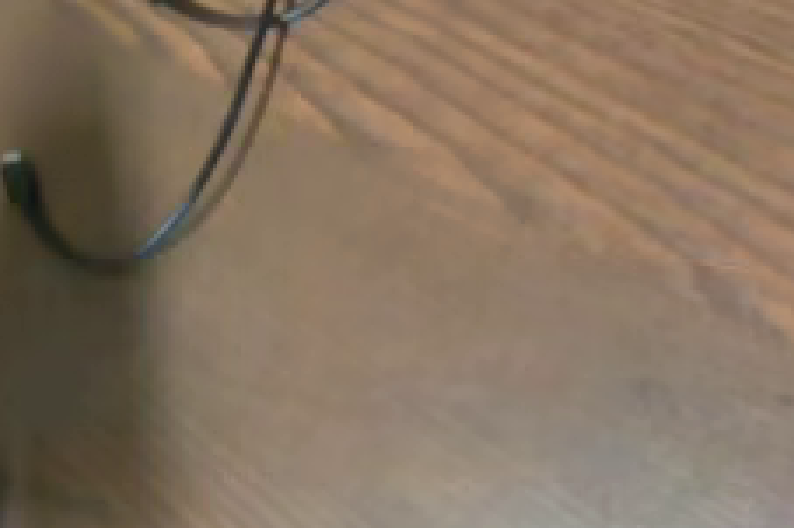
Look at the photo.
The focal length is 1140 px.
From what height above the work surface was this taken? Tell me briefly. The camera is 0.367 meters above the work surface.
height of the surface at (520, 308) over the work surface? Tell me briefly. The surface at (520, 308) is 0.000 meters above the work surface.
